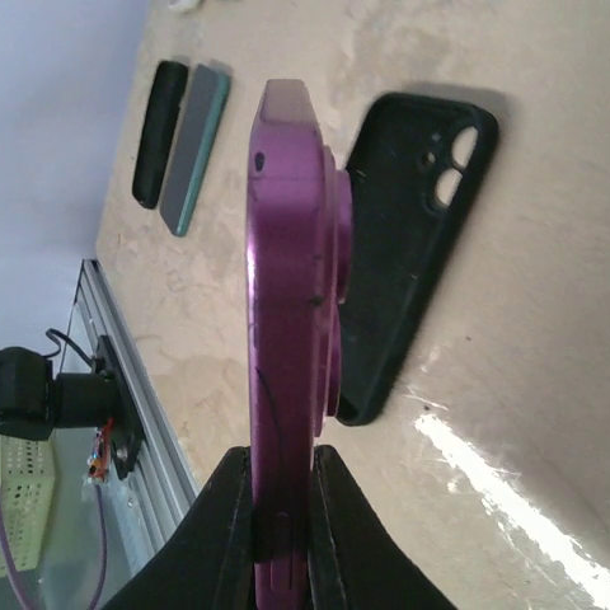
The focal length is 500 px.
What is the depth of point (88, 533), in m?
0.630
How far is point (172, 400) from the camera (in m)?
0.448
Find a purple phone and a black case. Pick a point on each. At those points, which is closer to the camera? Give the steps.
Purple phone: pixel (298, 206), depth: about 5.1 cm
Black case: pixel (170, 76), depth: about 49.9 cm
Compare the depths: 5.1 < 49.9
Answer: purple phone
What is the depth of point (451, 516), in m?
0.197
